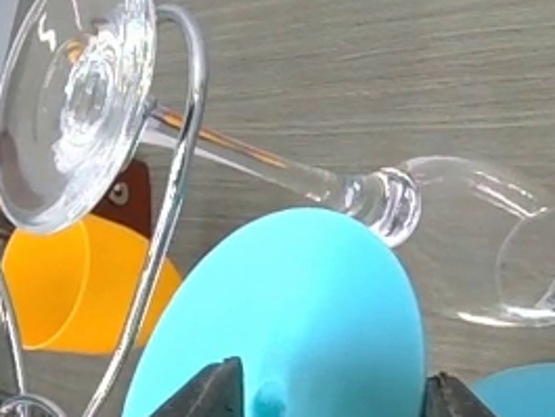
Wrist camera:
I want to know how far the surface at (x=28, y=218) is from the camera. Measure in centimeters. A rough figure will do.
It's roughly 21 cm from the lens.
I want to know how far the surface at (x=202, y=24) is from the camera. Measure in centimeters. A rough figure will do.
It's roughly 75 cm from the lens.
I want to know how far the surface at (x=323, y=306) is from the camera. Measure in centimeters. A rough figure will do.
It's roughly 16 cm from the lens.
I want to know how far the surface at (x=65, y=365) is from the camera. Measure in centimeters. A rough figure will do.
It's roughly 75 cm from the lens.
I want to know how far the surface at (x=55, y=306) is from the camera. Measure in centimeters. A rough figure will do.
It's roughly 54 cm from the lens.
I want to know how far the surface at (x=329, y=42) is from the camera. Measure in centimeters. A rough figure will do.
It's roughly 65 cm from the lens.
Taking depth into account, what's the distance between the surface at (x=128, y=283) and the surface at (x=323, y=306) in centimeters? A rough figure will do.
About 37 cm apart.
